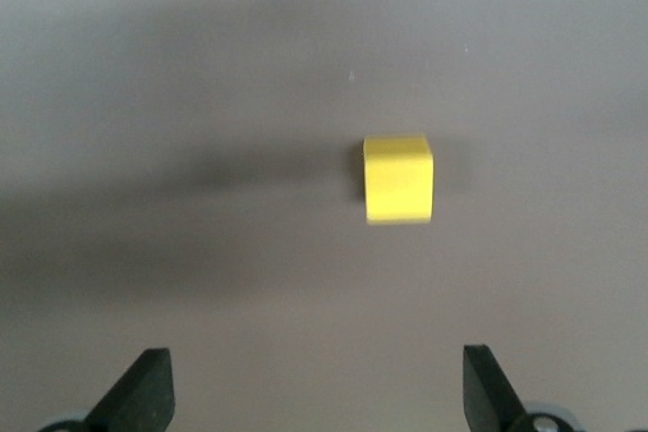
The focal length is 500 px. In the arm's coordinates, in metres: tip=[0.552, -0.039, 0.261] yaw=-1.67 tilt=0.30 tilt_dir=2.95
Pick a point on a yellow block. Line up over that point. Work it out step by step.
Yellow block: at (396, 160)
Where the gripper would land: (342, 121)
Error right in the image ≈ 0.041 m
Error up in the image ≈ -0.016 m
Image right, in the arm's axes = (cos(yaw), sin(yaw)) = (cos(-1.67), sin(-1.67)) = (-0.099, -0.995)
Image up, in the arm's axes = (-sin(yaw), cos(yaw)) = (0.995, -0.099)
Move = error right × image right + error up × image up = 0.041 × (-0.099, -0.995) + (-0.016) × (0.995, -0.099) = (-0.020, -0.039) m
New position = tip + move = (0.552, -0.039) + (-0.020, -0.039) = (0.532, -0.078) m
Length of the move = √((-0.020)² + (-0.039)²) = 0.044 m
Lined up already (within 0.02 m)? 0.044 ≥ 0.02, so no
